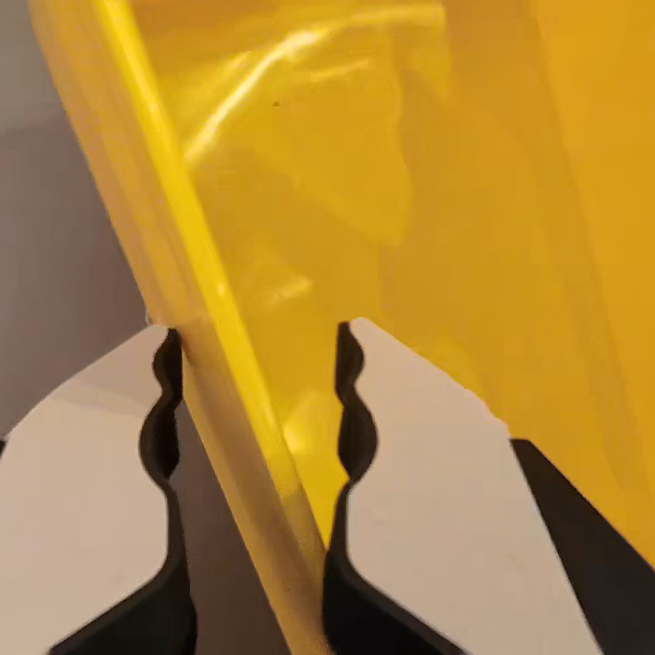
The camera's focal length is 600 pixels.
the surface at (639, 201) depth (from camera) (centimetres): 24
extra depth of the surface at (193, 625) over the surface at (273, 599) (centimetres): 5
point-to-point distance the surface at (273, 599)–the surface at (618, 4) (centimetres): 22
